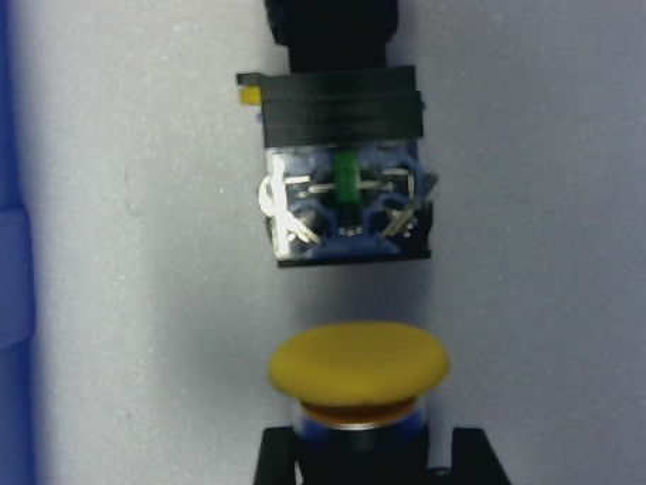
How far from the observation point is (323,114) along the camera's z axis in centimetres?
13.2

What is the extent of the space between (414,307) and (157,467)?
0.079m

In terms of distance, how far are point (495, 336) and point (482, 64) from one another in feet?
0.224

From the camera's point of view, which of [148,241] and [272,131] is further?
[148,241]

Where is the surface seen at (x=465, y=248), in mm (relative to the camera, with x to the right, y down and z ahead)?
(36, 2, 166)

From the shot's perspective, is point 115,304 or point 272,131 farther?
point 115,304

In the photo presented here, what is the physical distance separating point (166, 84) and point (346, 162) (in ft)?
0.185

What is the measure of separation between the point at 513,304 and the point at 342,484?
2.60 inches

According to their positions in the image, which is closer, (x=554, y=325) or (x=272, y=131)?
(x=272, y=131)

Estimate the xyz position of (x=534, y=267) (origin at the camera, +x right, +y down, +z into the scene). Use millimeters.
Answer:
(54, 6, 165)

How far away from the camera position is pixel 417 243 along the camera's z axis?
0.138 metres

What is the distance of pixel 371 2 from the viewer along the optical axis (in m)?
0.131

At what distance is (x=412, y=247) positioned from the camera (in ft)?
0.452

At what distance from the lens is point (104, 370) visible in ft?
0.563

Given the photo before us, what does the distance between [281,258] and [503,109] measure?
0.224 ft

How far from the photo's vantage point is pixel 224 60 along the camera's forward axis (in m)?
0.161

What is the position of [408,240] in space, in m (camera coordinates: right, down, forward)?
(0.018, 0.000, 0.138)

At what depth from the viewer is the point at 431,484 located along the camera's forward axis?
0.131 m

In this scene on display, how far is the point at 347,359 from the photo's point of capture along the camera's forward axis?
136 mm

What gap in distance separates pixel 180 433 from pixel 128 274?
0.144ft

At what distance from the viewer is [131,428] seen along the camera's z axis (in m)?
0.173
